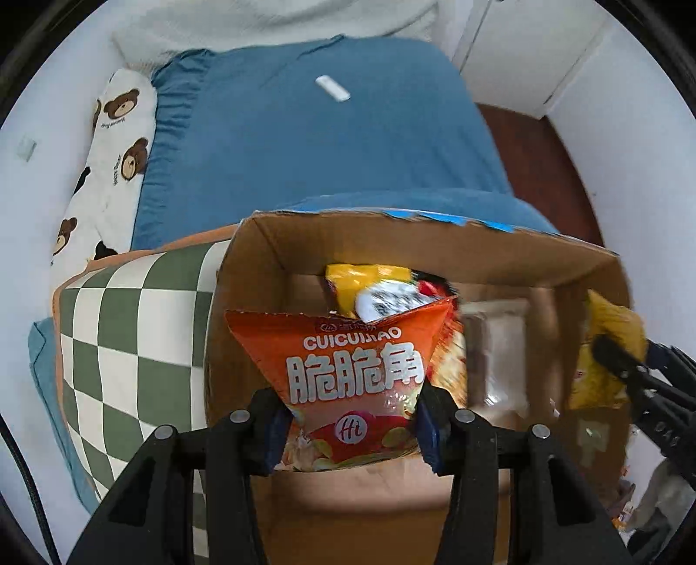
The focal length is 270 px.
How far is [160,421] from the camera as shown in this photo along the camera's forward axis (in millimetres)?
197

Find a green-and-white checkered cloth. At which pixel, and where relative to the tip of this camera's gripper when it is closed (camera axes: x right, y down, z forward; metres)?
[126,330], offset (-0.238, 0.005, 0.082)

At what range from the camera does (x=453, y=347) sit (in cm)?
19.4

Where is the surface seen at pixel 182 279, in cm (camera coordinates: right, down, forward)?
(-16.2, -1.4, 22.6)

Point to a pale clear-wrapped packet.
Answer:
[496, 348]

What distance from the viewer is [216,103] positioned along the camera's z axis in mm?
647

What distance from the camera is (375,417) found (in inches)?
3.26

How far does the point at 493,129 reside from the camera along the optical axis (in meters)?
1.19

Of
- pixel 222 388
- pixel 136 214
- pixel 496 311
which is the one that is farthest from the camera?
pixel 136 214

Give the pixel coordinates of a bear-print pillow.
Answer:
(109,161)

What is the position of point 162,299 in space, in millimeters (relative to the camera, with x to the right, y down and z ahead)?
(-184, 6, 220)

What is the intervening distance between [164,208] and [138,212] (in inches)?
4.19

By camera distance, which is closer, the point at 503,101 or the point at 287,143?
the point at 287,143

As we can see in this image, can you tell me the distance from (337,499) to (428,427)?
0.602 ft

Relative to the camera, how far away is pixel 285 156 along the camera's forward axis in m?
0.63

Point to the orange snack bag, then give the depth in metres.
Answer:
(353,370), 0.085 metres

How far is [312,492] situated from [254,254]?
8.03 inches

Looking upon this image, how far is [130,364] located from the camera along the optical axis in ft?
0.68

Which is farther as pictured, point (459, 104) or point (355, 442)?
point (459, 104)

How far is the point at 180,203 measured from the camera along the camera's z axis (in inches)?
23.39

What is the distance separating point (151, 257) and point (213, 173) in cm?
48.2
